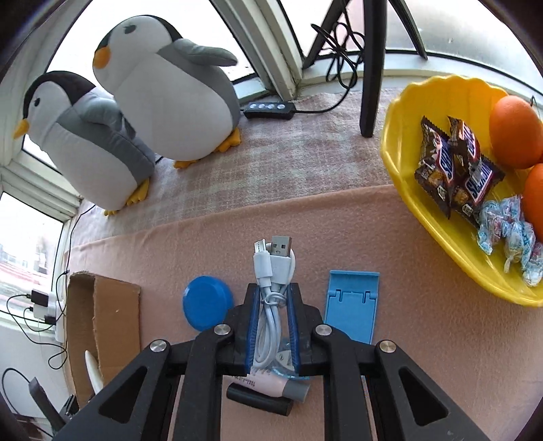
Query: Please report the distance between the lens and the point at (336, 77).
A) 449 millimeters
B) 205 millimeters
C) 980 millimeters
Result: B) 205 millimeters
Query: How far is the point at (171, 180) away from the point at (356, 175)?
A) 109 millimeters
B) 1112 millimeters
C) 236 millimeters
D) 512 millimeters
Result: C) 236 millimeters
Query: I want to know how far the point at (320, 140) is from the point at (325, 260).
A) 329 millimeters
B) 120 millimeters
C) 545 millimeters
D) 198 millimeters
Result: B) 120 millimeters
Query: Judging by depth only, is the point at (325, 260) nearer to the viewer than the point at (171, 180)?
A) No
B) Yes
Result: B) Yes
